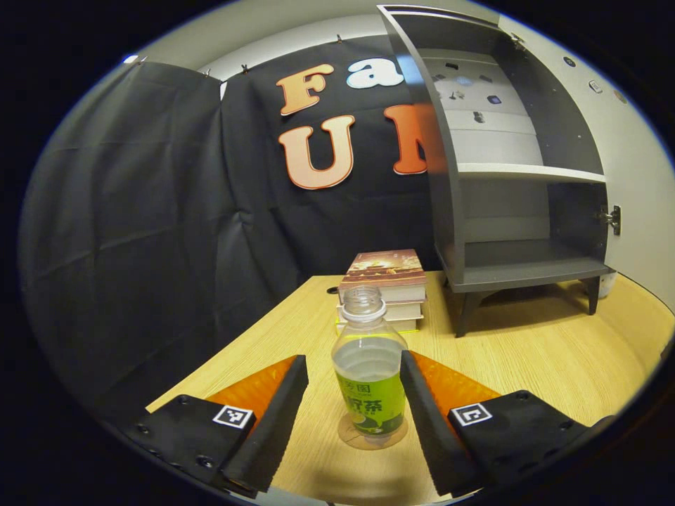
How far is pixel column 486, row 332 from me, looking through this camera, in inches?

About 13.7 in.

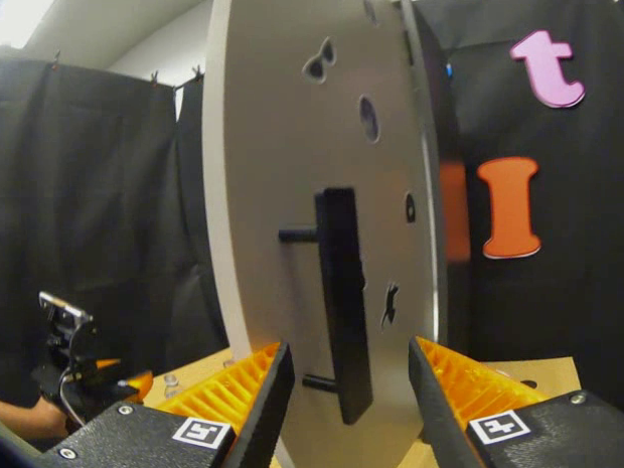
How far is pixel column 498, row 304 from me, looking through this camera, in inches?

About 26.5 in.

